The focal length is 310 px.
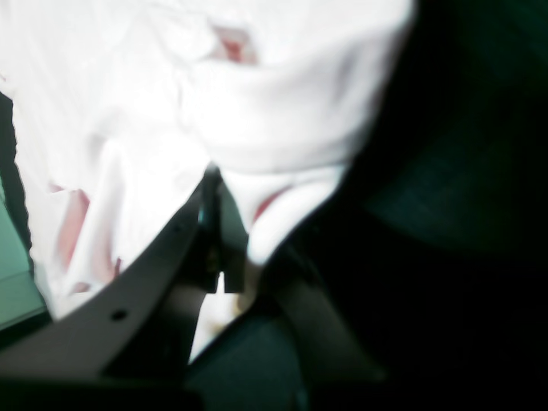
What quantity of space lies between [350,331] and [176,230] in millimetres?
48

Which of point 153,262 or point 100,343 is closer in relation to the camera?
point 100,343

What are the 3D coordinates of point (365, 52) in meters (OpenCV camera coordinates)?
(0.021, -0.035, 0.074)

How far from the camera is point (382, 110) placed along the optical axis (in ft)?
0.267

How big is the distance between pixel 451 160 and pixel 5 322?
2.704 ft

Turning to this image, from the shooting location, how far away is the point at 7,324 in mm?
589

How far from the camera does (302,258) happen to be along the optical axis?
0.077 m

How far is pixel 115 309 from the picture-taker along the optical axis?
5.5 cm

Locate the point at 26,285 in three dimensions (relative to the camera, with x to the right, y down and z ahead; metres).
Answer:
(-0.541, 0.176, 0.632)

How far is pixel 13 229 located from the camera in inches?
26.05

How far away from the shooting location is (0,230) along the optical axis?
649 mm

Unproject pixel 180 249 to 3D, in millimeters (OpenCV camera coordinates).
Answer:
(-23, 10, 73)

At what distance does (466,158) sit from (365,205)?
0.026 metres

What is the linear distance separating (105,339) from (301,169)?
0.198 ft

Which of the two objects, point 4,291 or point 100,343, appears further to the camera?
point 4,291

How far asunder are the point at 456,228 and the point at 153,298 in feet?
0.234

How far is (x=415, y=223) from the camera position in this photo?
3.33 inches

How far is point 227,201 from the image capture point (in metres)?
0.094

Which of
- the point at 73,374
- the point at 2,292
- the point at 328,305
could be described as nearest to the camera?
the point at 73,374

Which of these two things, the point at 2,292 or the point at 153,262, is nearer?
the point at 153,262

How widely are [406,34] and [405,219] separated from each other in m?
0.044

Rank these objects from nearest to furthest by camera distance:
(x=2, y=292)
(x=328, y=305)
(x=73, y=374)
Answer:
(x=73, y=374), (x=328, y=305), (x=2, y=292)

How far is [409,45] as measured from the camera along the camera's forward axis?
0.075 meters
